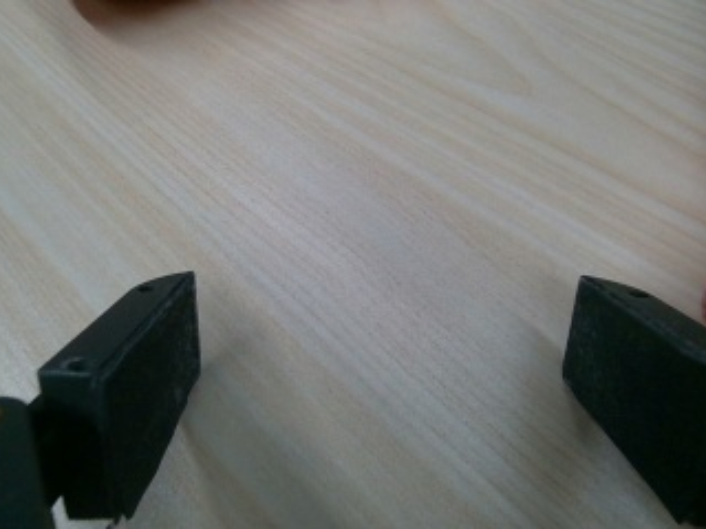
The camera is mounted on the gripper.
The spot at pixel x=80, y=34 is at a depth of 15.4 centimeters.
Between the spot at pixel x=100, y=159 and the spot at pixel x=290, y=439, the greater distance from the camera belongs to the spot at pixel x=100, y=159.
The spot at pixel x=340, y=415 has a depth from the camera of 9.9 centimeters.
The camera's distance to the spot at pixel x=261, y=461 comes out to 9.4 centimeters.
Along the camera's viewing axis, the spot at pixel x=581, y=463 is 9.6 centimeters out.
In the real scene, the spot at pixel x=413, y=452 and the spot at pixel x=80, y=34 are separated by 16.4 centimeters, point to point.
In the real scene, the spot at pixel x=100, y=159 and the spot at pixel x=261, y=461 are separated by 9.2 centimeters, point to point.
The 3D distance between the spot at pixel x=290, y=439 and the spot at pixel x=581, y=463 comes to 5.8 centimeters.
